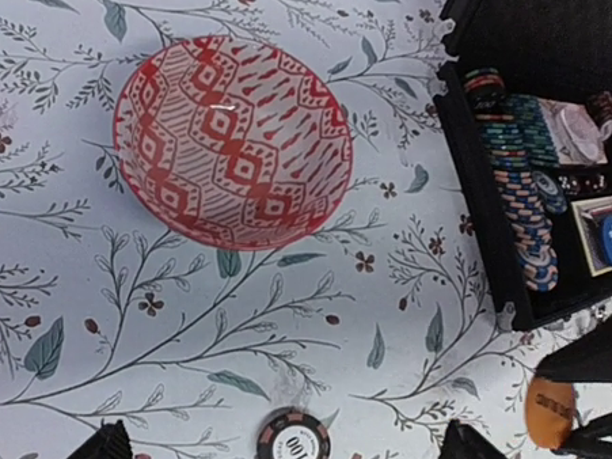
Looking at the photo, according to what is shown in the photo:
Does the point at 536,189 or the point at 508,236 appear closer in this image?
the point at 508,236

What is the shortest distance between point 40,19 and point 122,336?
211 mm

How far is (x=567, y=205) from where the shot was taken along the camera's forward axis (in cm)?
34.7

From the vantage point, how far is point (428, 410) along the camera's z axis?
0.875 ft

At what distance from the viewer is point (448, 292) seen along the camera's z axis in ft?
0.977

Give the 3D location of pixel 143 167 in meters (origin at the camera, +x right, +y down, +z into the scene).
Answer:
(-0.082, -0.031, 0.222)

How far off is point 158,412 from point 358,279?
138mm

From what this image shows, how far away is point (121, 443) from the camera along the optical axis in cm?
8.8

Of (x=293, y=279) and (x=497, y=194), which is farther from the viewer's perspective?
(x=497, y=194)

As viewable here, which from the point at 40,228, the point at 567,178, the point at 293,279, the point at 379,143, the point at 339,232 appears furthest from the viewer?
the point at 567,178

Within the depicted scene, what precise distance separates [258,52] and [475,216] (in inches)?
7.50

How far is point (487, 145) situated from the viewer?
0.314 metres

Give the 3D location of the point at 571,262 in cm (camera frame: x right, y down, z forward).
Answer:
(21.2, 2.7, 32.7)

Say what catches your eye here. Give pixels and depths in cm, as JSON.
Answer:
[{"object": "dark chip", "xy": [292, 447], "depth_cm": 22.5}]

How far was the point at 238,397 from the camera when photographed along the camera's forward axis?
22.9cm

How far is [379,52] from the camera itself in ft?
1.124

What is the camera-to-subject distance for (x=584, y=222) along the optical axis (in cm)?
34.1

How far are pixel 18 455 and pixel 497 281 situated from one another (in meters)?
0.310
